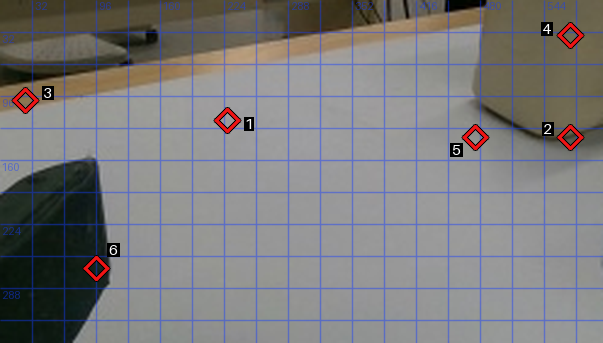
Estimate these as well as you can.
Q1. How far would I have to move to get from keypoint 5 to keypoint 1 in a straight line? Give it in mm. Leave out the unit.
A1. 162

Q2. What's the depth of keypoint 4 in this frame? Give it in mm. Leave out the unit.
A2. 293

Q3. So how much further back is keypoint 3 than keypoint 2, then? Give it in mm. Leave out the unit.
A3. 76

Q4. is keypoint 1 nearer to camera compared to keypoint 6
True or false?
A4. false

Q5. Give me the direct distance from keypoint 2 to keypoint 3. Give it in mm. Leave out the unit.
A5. 403

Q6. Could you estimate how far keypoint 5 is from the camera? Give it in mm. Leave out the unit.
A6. 339

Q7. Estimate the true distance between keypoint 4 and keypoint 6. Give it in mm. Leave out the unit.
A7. 290

